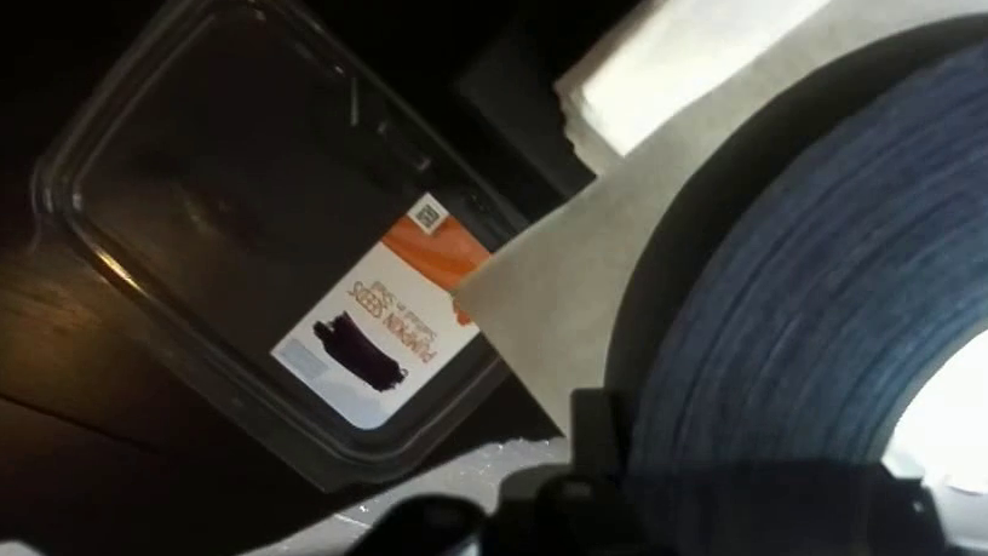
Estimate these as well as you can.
**How wide is the plastic lid, so I know how far to open the claw (centimeters)? Round it. Don't use digits.**
eighteen centimetres

**At what distance from the camera does the plastic lid appear (centimeters)? Round it. Don't use digits.**
thirty-two centimetres

